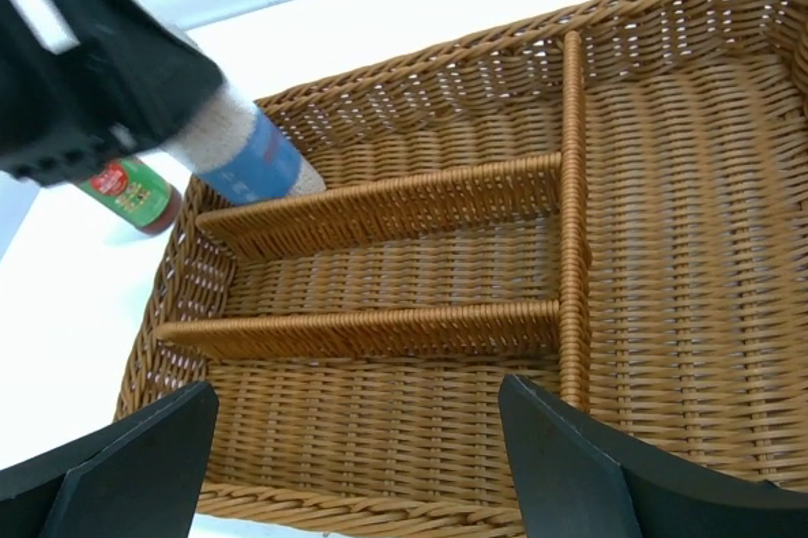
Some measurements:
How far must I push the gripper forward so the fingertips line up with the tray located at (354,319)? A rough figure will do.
4 in
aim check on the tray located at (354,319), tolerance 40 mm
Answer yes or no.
no
